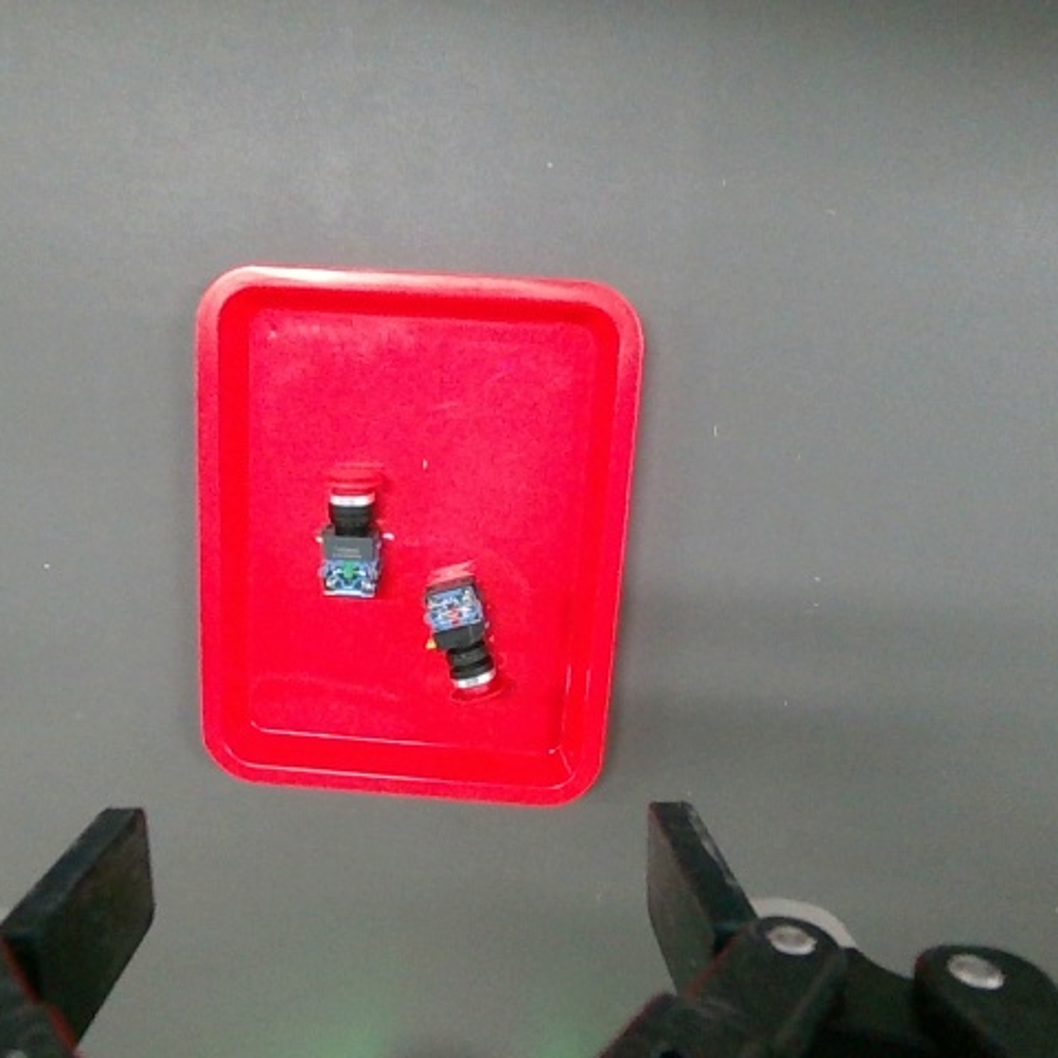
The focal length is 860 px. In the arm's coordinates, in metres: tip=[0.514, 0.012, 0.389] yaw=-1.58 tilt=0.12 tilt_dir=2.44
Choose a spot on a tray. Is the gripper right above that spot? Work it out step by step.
Tray: pixel (472, 395)
Spot straight below the gripper: (487, 523)
Offset right in the picture ≈ -0.008 m
Offset up in the picture ≈ 0.082 m
Picture right, in the arm's axes = (cos(yaw), sin(yaw)) = (cos(-1.58), sin(-1.58)) = (-0.009, -1.000)
Picture up, in the arm's axes = (-sin(yaw), cos(yaw)) = (1.000, -0.009)
Move = offset right × picture right + offset up × picture up = -0.008 × (-0.009, -1.000) + 0.082 × (1.000, -0.009) = (0.082, 0.007) m
Goal = tip + move = (0.514, 0.012) + (0.082, 0.007) = (0.596, 0.019) m
Distance to move = √(0.082² + 0.007²) = 0.082 m
Lined up (within 0.02 m)? 0.082 ≥ 0.02, so no
